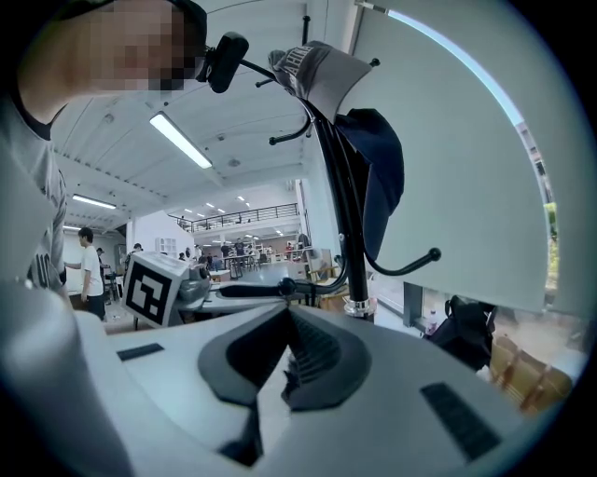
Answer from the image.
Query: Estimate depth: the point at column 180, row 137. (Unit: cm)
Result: Looks like 117.5 cm.
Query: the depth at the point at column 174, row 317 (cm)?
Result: Its depth is about 10.3 cm.
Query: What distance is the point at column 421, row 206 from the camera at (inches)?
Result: Looks like 23.7 in.
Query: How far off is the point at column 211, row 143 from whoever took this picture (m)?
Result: 1.767 m from the camera.
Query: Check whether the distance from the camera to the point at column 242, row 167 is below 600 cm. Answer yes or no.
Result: Yes
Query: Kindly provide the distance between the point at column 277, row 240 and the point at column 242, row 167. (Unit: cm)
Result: I get 183.2 cm.
